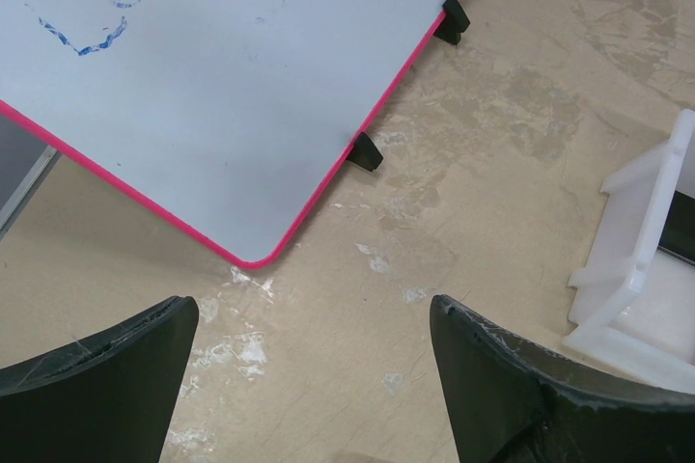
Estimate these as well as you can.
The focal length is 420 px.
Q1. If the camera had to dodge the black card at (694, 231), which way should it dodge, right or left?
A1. left

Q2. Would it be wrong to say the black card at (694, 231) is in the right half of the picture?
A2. no

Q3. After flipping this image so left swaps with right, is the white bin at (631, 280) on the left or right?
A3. left

